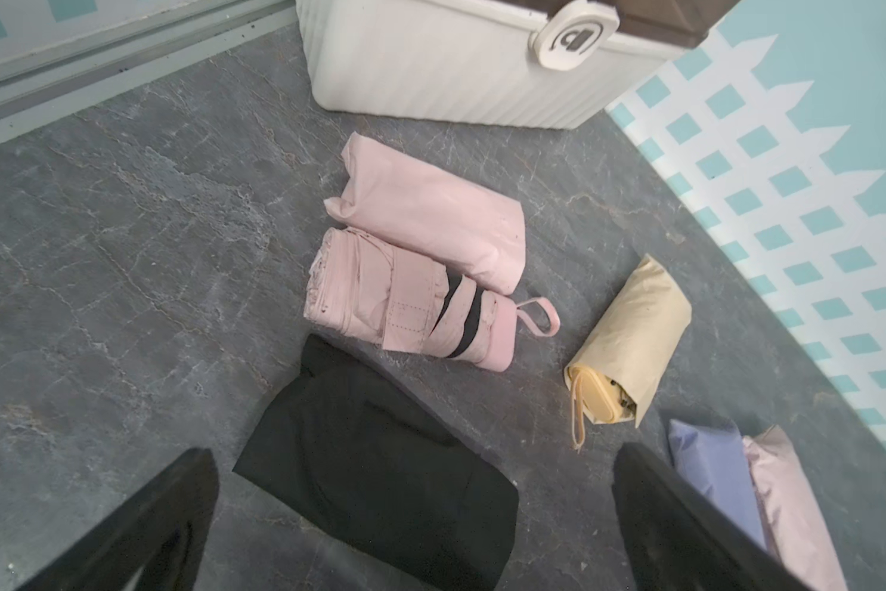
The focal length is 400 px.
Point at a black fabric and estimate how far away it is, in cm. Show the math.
Pixel: (346, 449)
Edges: (271, 404), (512, 546)
Size in the image = √((512 - 271)² + (546 - 404)²) = 280 px
Real size ≈ 16.8 cm
Depth = focal length × real size / size in the image = 400 × 16.8 / 280 = 24.0 cm
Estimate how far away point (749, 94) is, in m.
0.46
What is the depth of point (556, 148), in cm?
44.9
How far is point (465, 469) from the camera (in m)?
0.26
